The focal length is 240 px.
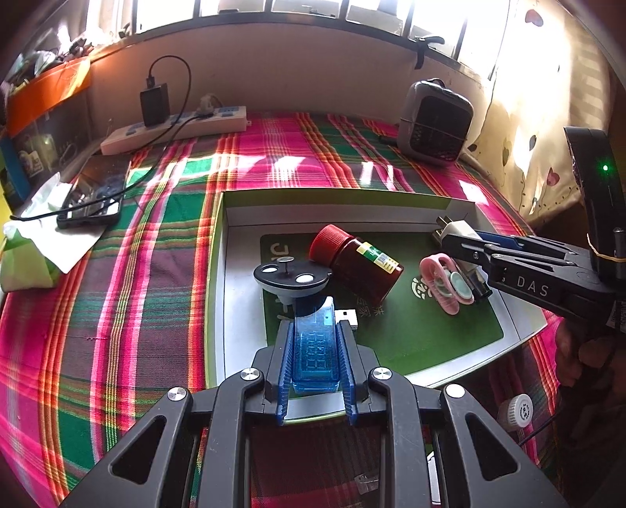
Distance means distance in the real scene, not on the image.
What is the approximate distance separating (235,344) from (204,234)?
0.315 ft

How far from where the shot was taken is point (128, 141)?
25.6 centimetres

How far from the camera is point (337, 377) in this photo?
0.107m

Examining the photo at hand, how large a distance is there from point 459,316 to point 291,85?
473 millimetres

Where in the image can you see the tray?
(219, 273)

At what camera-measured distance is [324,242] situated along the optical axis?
0.496 ft

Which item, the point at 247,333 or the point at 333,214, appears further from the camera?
the point at 333,214

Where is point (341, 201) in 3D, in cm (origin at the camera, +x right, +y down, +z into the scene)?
(2.3, -5.0, 18.3)

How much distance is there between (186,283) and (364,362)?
0.126 meters

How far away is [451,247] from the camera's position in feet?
0.562

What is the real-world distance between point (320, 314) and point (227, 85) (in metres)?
0.465

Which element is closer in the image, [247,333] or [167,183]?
[247,333]

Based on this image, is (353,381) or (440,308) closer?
(353,381)

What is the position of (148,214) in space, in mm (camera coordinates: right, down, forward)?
(-151, -47, 182)

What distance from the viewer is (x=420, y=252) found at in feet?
0.649

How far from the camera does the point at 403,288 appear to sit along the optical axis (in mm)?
170

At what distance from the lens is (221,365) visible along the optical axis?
11.1 centimetres

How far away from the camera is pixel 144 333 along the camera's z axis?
121 mm
